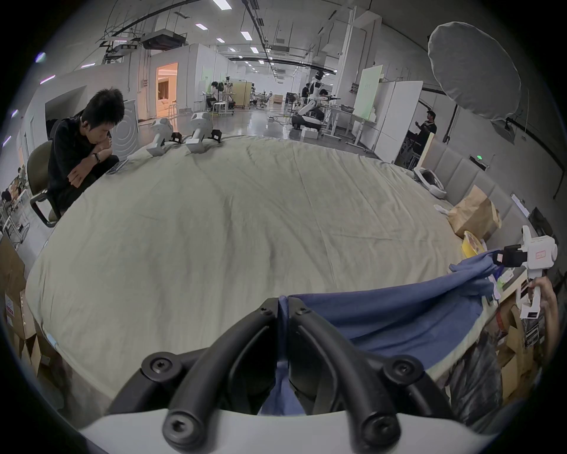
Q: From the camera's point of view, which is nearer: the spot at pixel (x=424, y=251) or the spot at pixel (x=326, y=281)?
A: The spot at pixel (x=326, y=281).
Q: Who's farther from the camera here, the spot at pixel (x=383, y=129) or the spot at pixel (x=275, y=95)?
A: The spot at pixel (x=275, y=95).
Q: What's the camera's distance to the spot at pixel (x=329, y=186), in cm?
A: ~53 centimetres.
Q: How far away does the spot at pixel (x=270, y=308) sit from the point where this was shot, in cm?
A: ~9 centimetres.
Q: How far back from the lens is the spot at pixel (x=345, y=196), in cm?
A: ~50 centimetres.
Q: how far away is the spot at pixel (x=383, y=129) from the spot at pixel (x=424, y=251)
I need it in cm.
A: ~345 centimetres.
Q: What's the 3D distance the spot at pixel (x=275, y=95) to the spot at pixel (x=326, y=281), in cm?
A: ~697 centimetres.
